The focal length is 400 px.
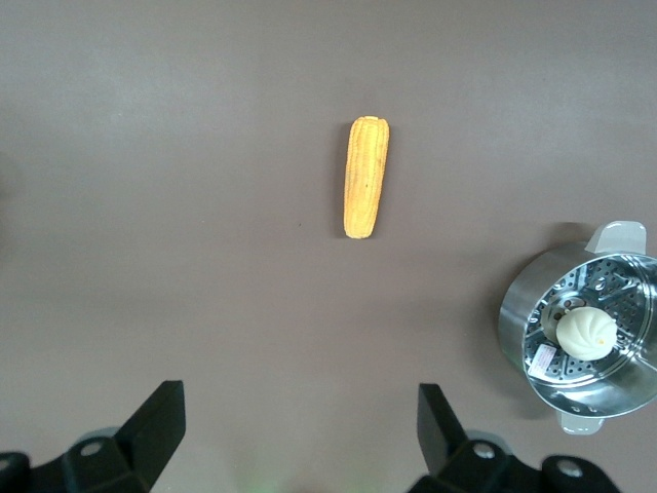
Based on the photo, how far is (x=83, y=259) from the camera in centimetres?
56.3

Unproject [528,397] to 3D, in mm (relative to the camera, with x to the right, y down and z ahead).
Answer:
(319, 242, 638)

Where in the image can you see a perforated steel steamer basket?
(518, 319)

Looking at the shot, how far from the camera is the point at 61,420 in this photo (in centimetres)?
62.1

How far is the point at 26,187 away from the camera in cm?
53.7

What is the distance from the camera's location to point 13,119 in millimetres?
517

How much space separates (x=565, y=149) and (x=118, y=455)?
615 mm

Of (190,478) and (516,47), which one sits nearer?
(516,47)

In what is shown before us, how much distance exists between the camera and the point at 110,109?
1.696 ft

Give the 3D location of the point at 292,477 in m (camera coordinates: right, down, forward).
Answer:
(-0.065, 0.382, 0.659)

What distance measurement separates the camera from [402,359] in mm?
615

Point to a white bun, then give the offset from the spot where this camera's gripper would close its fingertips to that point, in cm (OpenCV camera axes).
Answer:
[586,333], offset (37.5, 6.2, 39.8)

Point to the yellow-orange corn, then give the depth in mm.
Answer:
(366, 176), 504 mm

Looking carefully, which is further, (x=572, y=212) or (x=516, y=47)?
(x=572, y=212)

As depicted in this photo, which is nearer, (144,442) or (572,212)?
(144,442)

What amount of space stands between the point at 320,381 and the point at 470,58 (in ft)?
1.670

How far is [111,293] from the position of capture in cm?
57.6

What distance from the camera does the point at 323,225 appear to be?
1.846ft

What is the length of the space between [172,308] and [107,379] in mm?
161

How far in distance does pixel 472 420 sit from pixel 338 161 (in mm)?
468
